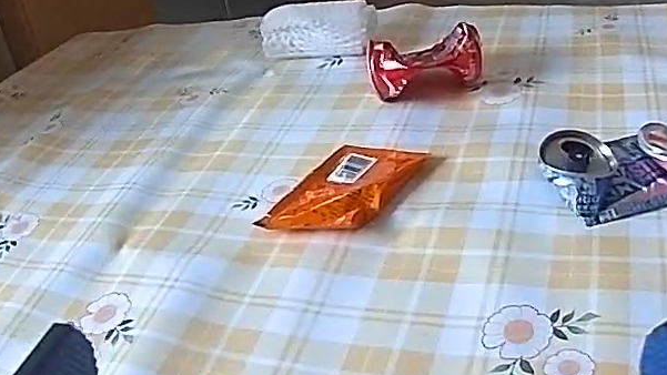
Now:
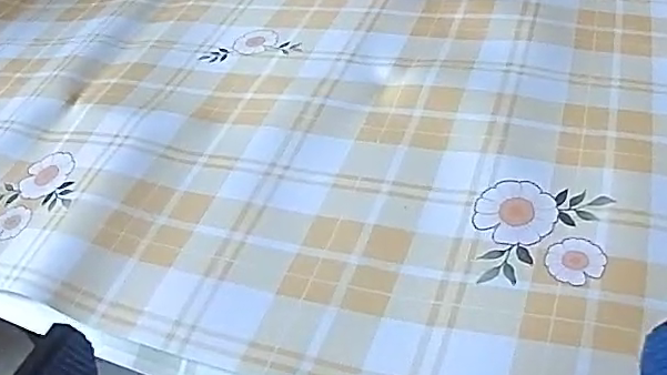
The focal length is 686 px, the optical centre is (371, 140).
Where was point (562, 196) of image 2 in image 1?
[555, 316]
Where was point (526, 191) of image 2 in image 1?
[525, 313]
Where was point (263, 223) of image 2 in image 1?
[307, 352]
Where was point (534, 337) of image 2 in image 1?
out of view
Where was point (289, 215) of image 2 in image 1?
[328, 345]
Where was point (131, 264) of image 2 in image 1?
out of view
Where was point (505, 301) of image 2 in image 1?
out of view
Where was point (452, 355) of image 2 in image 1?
out of view
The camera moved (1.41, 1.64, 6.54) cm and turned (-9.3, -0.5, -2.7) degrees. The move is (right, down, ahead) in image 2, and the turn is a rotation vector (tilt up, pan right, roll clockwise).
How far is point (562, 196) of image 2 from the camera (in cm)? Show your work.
Same point in image 1: (555, 316)
Lens distortion: too large to triangulate
Depth by eye ≈ 31.0 cm
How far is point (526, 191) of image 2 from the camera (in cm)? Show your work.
Same point in image 1: (525, 313)
Lens distortion: too large to triangulate
Depth by eye ≈ 31.5 cm
